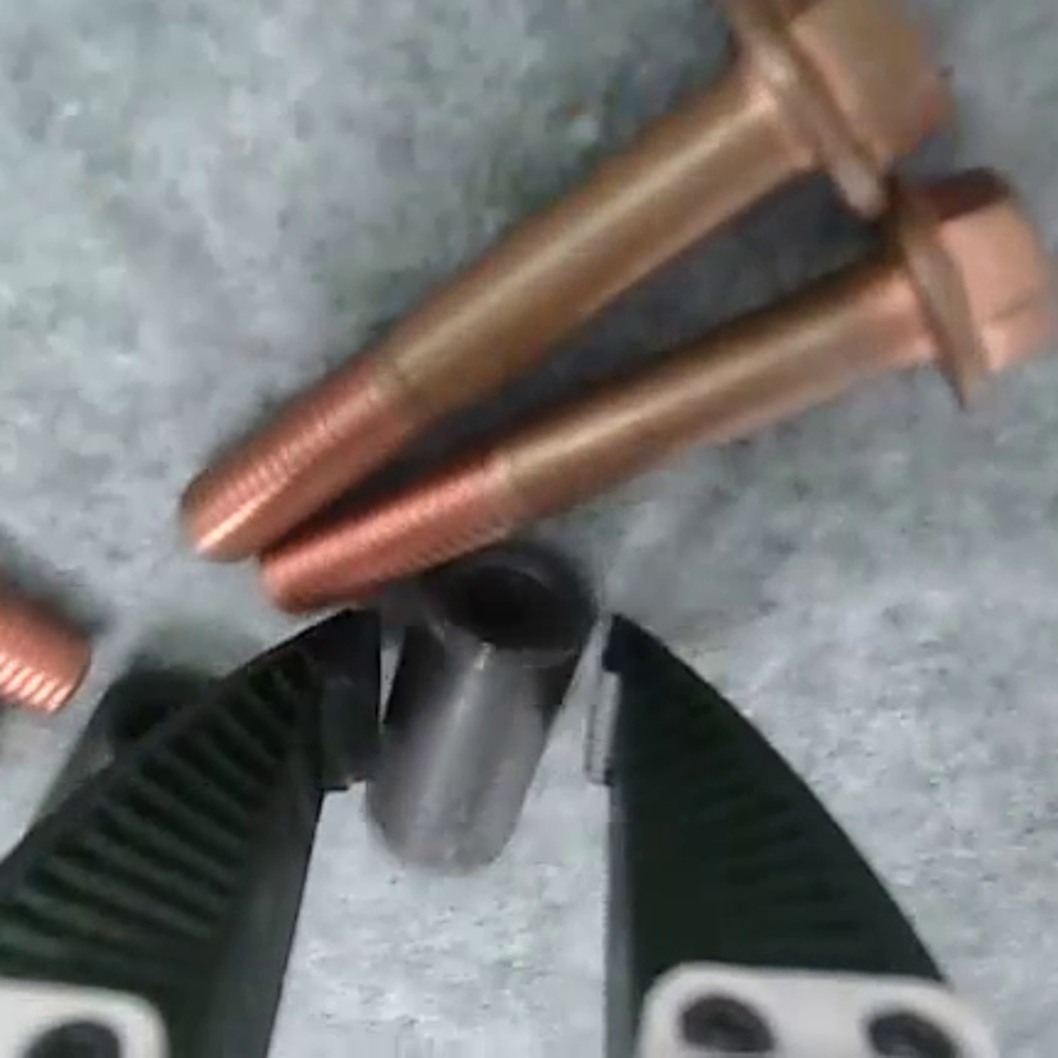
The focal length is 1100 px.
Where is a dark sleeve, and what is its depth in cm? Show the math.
Position in the image: (467, 718)
Edges: (437, 873), (519, 544)
Apparent span = sqrt((519 - 437)^2 + (873 - 544)^2) = 339 px
Physical span ≈ 3.7 cm
Depth = focal length * physical span / apparent span = 1100 * 3.7 / 339 = 12.0 cm
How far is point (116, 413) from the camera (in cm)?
10.7
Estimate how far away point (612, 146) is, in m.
0.09
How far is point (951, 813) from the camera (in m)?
0.14
